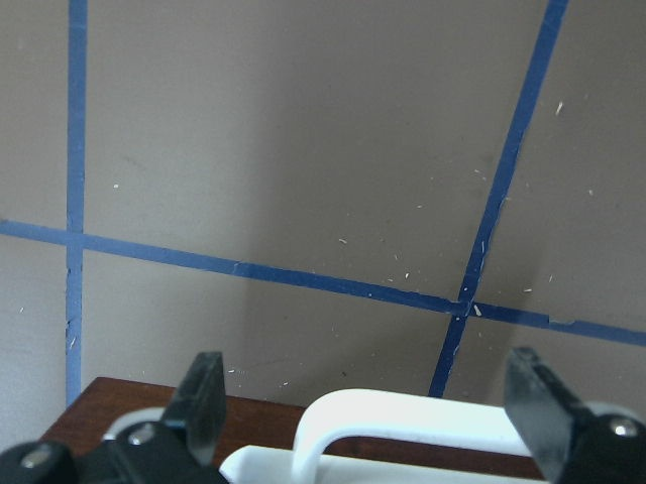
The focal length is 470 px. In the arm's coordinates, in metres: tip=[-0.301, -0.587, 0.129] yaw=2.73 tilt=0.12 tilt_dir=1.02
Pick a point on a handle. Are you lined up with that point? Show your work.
Handle: pixel (341, 413)
Spot straight below the gripper: (358, 237)
Error right in the picture ≈ -0.009 m
Error up in the picture ≈ -0.018 m
Picture right, in the arm's axes = (cos(yaw), sin(yaw)) = (cos(2.73), sin(2.73)) = (-0.916, 0.400)
Picture up, in the arm's axes = (-sin(yaw), cos(yaw)) = (-0.400, -0.916)
Move = error right · picture right + error up · picture up = -0.009 · (-0.916, 0.400) + (-0.018) · (-0.400, -0.916) = (0.015, 0.013) m
Target = tip + move = (-0.301, -0.587) + (0.015, 0.013) = (-0.286, -0.574) m
Distance to move = √(0.015² + 0.013²) = 0.01985 m
Lined up (within 0.02 m)? 0.01985 < 0.02, so yes
